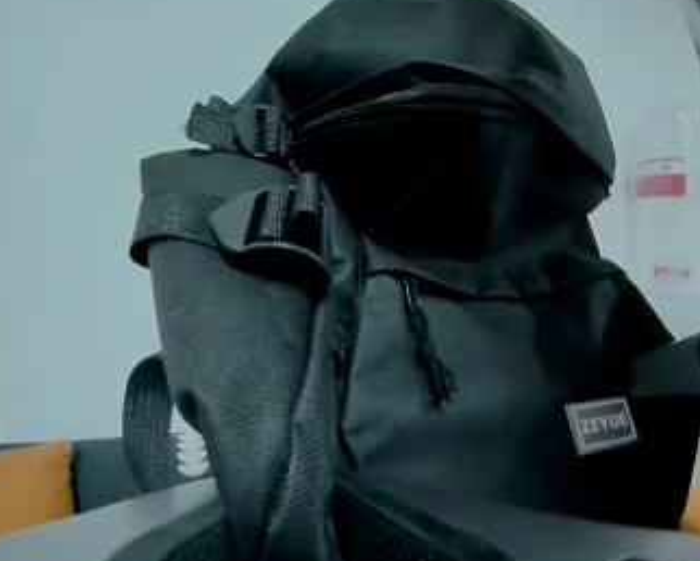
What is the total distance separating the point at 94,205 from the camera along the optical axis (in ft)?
1.248

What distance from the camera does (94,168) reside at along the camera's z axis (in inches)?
14.79

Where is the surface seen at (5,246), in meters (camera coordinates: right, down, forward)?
(-0.495, -0.064, 0.324)

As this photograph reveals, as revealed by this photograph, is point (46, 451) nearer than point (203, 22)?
Yes

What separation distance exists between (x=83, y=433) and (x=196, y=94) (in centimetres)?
56.7

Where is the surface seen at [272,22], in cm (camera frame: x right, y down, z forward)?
(-11.0, -42.5, 45.9)

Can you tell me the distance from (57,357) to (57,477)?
0.180 m

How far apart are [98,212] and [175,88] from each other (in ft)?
0.710

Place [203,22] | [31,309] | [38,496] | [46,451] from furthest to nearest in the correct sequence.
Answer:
[203,22], [31,309], [46,451], [38,496]

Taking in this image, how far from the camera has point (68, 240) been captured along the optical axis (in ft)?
1.205

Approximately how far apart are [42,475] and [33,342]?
19.9cm

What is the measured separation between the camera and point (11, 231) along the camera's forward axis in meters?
0.328

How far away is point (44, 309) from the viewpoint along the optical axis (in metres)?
0.356

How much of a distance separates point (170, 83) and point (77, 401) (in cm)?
51.3

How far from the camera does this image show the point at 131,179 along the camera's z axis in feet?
1.313

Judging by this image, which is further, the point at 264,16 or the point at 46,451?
the point at 264,16

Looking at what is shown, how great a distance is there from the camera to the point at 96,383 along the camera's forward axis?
1.292 ft

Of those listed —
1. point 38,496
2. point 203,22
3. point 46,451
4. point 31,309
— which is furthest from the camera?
point 203,22

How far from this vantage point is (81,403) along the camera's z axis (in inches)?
15.08

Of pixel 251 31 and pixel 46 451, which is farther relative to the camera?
pixel 251 31

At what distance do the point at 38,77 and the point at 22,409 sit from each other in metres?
0.529

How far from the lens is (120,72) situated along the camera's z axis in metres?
0.376

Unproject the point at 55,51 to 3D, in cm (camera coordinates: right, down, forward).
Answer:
(-42.4, -36.9, 32.7)
